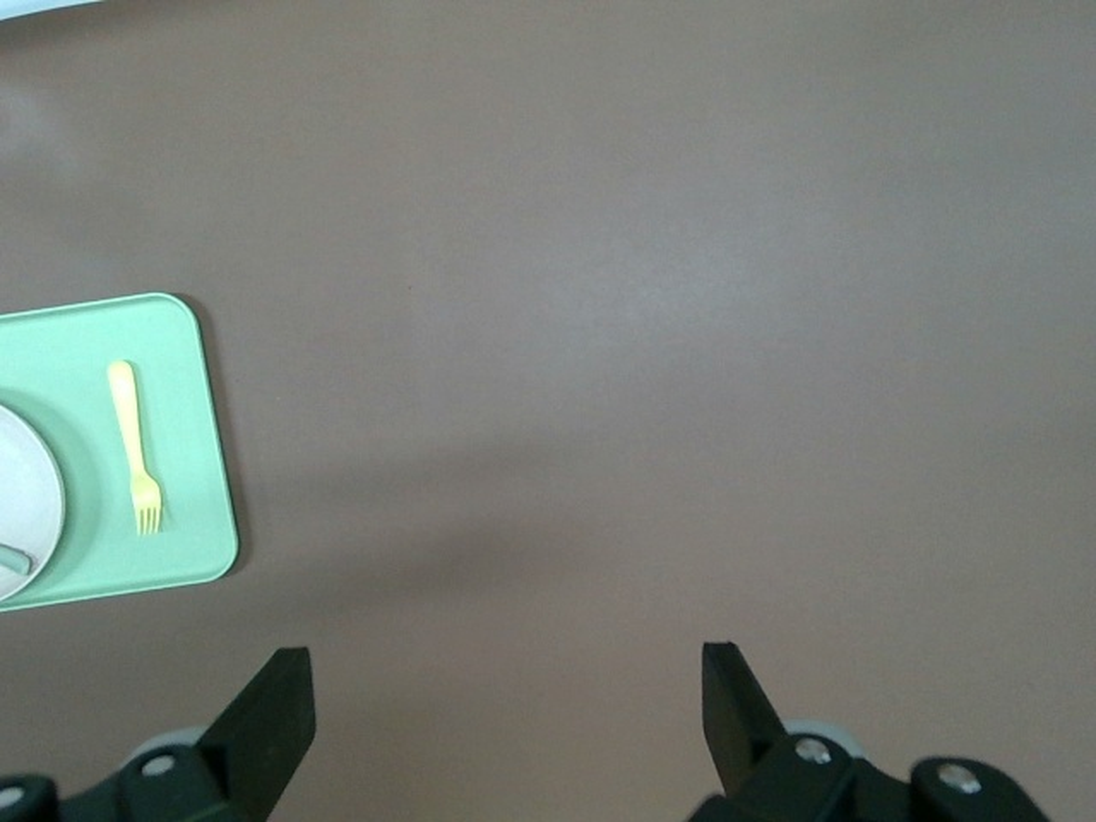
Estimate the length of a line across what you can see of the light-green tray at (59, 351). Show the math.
True size ≈ 26.7 cm
Edge pixels: (80, 305), (122, 593)
Apparent size = sqrt((122 - 80)^2 + (593 - 305)^2) = 291 px
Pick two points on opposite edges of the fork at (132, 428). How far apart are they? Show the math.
True size ≈ 15.9 cm
Edge pixels: (120, 362), (153, 534)
Apparent size = sqrt((153 - 120)^2 + (534 - 362)^2) = 175 px
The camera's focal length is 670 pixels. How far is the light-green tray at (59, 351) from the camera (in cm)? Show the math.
Depth = focal length * true size / apparent size = 670 * 26.7 / 291 = 61.5 cm
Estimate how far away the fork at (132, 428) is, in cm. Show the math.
Depth = focal length * true size / apparent size = 670 * 15.9 / 175 = 60.9 cm
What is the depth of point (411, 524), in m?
0.611
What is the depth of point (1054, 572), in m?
0.615
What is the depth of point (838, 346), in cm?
59.9
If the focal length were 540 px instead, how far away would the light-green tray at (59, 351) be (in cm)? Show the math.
Depth = focal length * true size / apparent size = 540 * 26.7 / 291 = 49.5 cm
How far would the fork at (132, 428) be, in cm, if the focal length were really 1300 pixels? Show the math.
Depth = focal length * true size / apparent size = 1300 * 15.9 / 175 = 118.1 cm
